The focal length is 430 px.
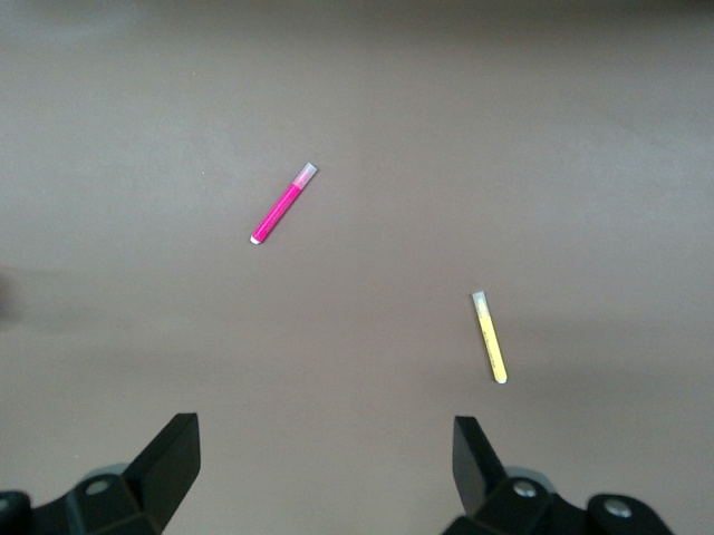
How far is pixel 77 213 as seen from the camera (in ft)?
1.985

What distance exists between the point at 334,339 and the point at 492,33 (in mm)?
458

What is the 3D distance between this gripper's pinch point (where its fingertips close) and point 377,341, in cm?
44.3

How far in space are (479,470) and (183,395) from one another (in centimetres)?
59.8

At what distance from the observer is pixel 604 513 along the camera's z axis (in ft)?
0.311

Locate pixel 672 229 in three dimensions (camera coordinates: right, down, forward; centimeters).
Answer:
(41.9, -5.4, 57.3)

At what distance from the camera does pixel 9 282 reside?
62.0cm

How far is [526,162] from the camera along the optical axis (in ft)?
1.875

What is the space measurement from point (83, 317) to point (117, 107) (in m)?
0.301

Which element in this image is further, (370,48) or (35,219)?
(35,219)

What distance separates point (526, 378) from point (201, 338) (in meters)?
0.461

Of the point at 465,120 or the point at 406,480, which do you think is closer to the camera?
the point at 465,120

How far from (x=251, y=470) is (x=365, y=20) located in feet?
2.130

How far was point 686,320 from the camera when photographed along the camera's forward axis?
584 mm

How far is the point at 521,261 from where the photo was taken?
585 millimetres

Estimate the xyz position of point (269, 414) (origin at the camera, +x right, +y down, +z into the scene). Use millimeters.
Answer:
(-130, 209, 621)

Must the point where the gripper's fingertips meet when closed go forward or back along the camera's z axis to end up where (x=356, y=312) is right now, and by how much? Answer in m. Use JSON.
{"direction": "forward", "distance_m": 0.437}

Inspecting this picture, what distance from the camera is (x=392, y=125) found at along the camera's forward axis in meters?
0.574

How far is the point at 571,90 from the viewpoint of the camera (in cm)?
56.0

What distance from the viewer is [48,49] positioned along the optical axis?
0.585 meters

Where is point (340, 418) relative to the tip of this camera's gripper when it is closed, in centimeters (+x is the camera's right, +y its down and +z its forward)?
(-1.6, 15.4, 45.4)

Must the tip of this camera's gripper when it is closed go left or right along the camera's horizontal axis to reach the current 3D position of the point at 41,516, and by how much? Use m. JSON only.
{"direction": "left", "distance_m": 0.065}

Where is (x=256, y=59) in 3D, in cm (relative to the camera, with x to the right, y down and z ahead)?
(-13.9, -28.1, 57.4)

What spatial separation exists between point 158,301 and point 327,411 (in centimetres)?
28.7
